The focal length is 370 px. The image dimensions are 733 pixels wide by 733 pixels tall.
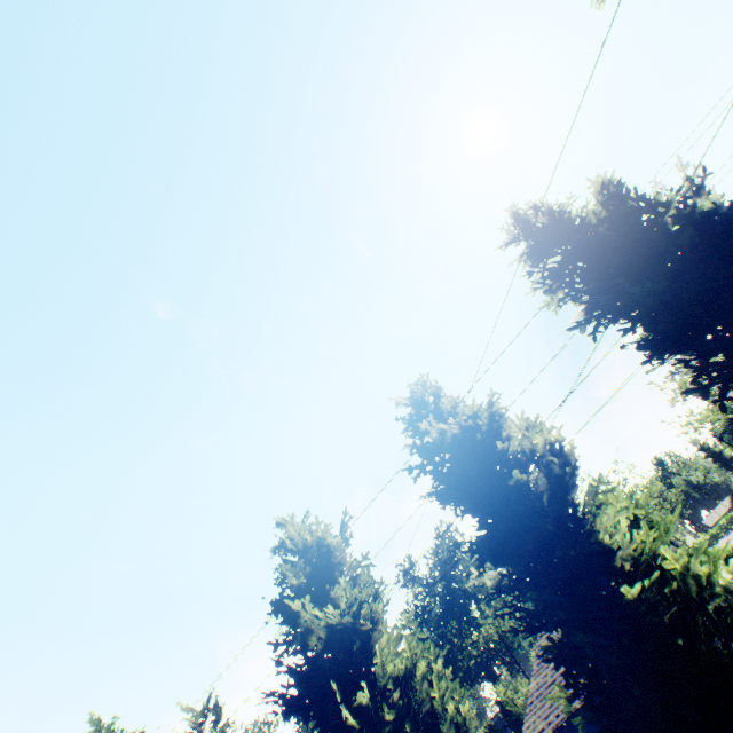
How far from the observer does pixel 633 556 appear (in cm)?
584

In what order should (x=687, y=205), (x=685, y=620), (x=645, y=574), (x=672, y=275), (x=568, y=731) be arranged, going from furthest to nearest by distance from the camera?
1. (x=568, y=731)
2. (x=672, y=275)
3. (x=687, y=205)
4. (x=645, y=574)
5. (x=685, y=620)

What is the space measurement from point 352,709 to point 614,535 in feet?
20.1

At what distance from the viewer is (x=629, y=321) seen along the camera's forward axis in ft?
25.5

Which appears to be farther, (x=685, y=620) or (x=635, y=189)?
(x=635, y=189)

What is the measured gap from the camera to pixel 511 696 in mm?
44688

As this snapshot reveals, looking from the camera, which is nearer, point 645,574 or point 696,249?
point 645,574

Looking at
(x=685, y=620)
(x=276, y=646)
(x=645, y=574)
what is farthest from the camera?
(x=276, y=646)

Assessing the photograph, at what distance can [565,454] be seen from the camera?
7098 mm

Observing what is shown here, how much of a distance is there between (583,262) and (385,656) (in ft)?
33.4

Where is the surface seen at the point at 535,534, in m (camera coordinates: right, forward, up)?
(3.07, 6.66, -3.05)

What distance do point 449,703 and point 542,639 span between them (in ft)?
80.5

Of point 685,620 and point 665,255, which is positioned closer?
point 685,620

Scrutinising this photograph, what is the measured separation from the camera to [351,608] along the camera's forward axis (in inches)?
343

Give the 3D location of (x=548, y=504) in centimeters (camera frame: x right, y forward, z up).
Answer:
(337, 681, -256)

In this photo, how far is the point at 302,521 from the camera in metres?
11.3

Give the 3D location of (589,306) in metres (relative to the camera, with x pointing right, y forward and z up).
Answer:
(5.46, 8.98, 1.47)

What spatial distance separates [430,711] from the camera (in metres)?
7.68

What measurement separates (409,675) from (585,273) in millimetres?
9828

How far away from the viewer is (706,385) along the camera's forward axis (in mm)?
6496

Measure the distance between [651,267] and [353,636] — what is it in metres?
10.0

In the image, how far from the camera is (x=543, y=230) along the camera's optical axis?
9.20 metres

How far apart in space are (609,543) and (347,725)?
7117 millimetres
